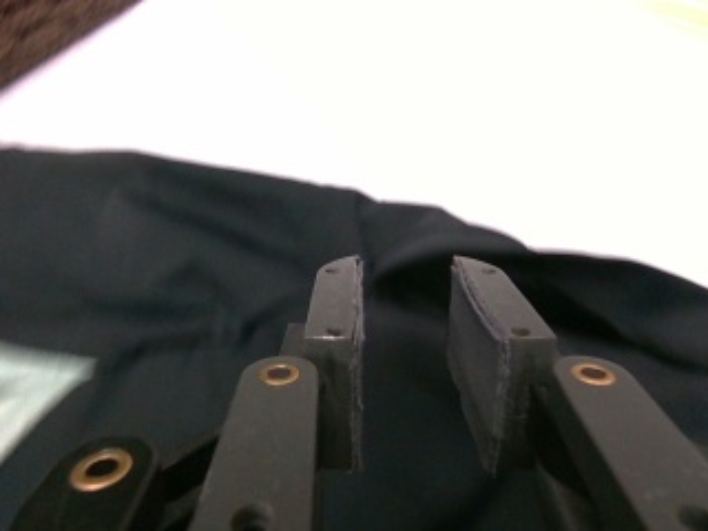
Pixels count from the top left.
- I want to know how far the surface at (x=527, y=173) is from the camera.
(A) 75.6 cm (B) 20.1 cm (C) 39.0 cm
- B
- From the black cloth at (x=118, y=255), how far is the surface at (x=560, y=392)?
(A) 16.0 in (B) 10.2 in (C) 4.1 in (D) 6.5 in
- D
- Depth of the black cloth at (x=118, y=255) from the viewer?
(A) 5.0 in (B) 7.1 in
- B
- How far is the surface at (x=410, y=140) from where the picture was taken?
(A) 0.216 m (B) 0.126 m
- A
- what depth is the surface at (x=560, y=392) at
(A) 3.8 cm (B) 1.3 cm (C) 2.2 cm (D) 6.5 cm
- D
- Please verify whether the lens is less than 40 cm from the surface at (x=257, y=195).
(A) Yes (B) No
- A
